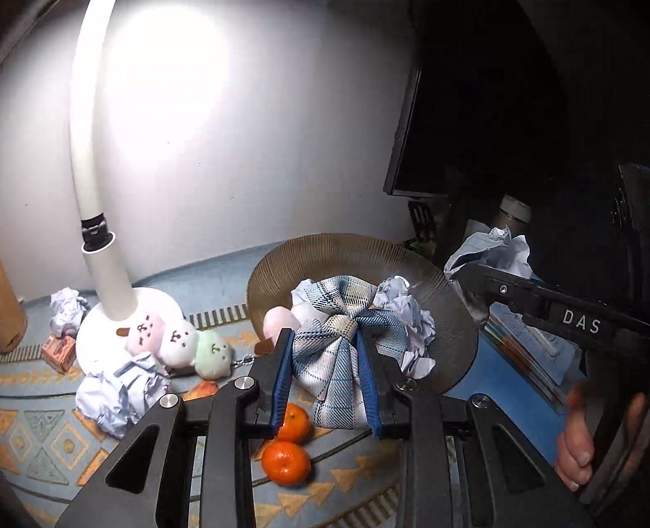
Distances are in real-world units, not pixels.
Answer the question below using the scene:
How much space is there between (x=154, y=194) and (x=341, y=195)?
0.939ft

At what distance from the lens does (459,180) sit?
0.35 meters

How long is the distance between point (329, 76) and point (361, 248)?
265mm

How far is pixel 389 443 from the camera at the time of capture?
0.653 feet

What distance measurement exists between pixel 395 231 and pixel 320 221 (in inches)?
7.47

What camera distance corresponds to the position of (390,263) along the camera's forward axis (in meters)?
0.38

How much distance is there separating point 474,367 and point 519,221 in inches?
11.09

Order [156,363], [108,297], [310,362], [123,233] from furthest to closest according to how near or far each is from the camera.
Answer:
[123,233] > [108,297] > [156,363] > [310,362]

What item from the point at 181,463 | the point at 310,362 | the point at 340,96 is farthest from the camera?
the point at 340,96

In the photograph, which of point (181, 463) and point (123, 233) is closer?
point (181, 463)

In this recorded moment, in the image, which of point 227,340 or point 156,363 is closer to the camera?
point 156,363

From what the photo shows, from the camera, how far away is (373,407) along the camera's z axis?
7.4 centimetres

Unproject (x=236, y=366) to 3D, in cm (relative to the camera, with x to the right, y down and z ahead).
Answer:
(-9.6, 11.0, 24.6)

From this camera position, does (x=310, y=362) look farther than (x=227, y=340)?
No

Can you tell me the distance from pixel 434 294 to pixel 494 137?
287 millimetres

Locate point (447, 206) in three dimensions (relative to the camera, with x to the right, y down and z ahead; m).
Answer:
(0.204, -0.097, 0.380)

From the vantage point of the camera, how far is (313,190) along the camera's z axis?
0.38 meters

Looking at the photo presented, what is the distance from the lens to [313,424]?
0.684 feet

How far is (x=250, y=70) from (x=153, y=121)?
0.427 feet

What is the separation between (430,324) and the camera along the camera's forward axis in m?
0.28

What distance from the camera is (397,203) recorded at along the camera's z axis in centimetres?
48.4

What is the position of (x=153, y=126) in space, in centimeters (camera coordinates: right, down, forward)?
(-19.9, -16.2, 21.4)

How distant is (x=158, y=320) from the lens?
21.2 cm
